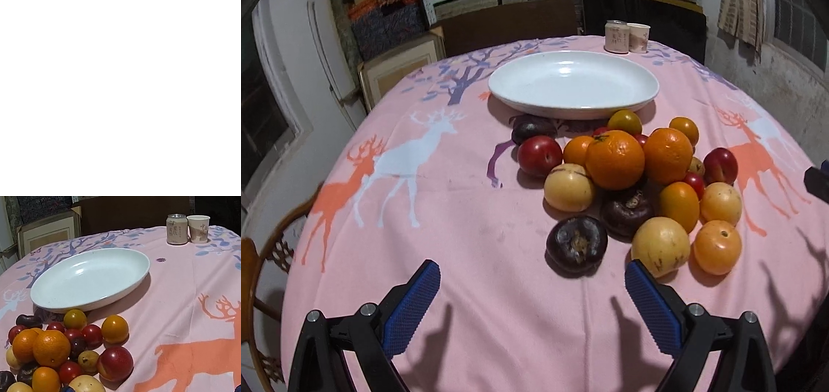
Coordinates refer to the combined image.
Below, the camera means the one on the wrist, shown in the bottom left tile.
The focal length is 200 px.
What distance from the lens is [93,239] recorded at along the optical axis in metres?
0.75

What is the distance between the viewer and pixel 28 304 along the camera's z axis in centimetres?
41.9

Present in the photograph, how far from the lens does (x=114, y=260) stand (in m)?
0.49

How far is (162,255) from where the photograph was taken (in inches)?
20.05

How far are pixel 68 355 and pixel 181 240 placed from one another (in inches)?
19.02

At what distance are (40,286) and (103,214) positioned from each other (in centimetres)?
119.1

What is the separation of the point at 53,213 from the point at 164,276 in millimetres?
1554

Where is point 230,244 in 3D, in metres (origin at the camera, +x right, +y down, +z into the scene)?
(0.322, -0.166, 0.514)

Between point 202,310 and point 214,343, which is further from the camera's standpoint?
point 202,310

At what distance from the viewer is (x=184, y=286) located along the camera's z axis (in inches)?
14.03

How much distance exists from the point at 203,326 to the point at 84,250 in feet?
1.67

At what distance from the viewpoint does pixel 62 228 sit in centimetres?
149.4

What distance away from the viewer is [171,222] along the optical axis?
1.781 feet

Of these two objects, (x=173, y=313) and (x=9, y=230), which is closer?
(x=173, y=313)

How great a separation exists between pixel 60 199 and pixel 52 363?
1.67 metres

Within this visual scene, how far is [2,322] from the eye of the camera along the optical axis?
373mm

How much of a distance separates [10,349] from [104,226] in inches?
54.02

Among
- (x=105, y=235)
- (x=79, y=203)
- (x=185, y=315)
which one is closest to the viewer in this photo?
(x=185, y=315)

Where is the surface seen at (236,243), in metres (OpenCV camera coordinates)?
(0.350, -0.176, 0.519)

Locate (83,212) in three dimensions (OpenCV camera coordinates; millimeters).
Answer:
(-314, -663, 1460)

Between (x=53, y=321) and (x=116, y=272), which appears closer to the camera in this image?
(x=53, y=321)

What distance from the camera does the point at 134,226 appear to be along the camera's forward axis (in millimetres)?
1440

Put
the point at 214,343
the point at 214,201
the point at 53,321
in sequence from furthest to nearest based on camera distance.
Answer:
the point at 214,201 > the point at 53,321 > the point at 214,343
